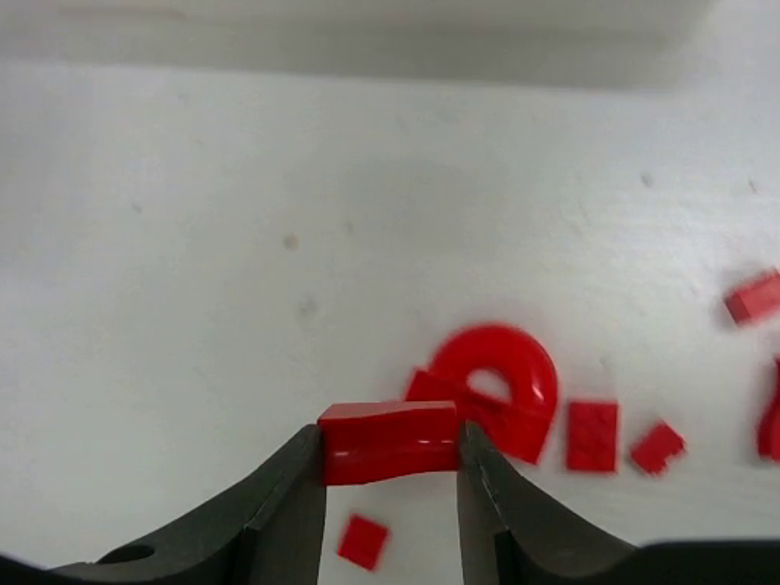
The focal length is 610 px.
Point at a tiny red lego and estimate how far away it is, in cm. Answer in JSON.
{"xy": [592, 421], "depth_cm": 20.1}
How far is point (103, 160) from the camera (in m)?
0.255
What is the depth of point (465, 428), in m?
0.138
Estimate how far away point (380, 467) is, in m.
0.141
